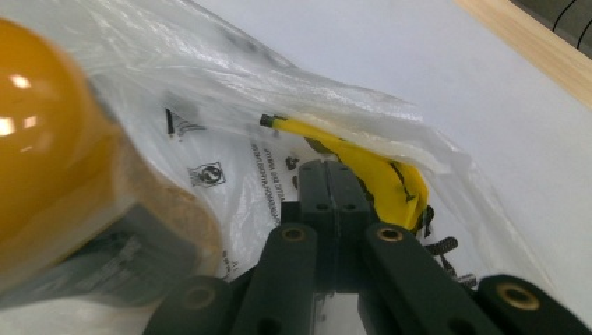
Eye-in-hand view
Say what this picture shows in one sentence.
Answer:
It shows a black gripper over printed clear plastic, with a yellow and black item near its fingertips and a rounded, orange-topped object to the left.
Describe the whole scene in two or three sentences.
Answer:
A dark gripper with its fingers together points down at a clear plastic bag with black printing on it. A yellow item with black markings is beyond the fingertips, and a large, shiny object with an orange top is close to the camera on the left. A pale surface with a light wooden edge is in the background.
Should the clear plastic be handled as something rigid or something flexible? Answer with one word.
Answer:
Flexible
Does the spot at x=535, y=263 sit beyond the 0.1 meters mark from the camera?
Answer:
yes
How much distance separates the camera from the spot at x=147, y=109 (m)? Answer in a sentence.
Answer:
Seen from the camera, the spot at x=147, y=109 lies at a depth of 0.200 meters.
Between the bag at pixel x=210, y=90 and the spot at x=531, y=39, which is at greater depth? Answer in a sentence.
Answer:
Between the spot at x=531, y=39 and the bag at pixel x=210, y=90, the one that lies farther from the camera is the spot at x=531, y=39.
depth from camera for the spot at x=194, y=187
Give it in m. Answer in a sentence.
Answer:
Along the camera's viewing axis, the spot at x=194, y=187 is 0.179 meters out.
